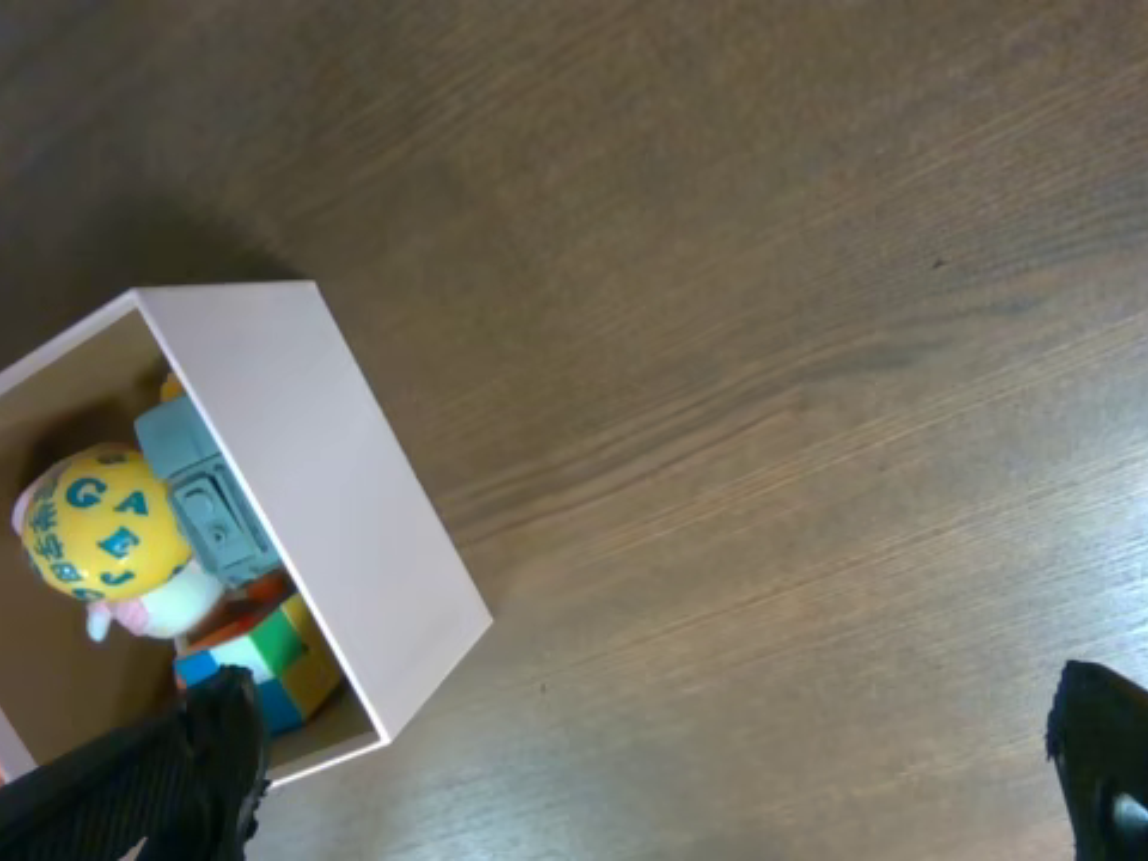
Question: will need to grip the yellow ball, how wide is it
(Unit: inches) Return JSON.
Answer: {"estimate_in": 2.4}

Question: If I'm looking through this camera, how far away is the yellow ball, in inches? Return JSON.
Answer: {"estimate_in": 12.5}

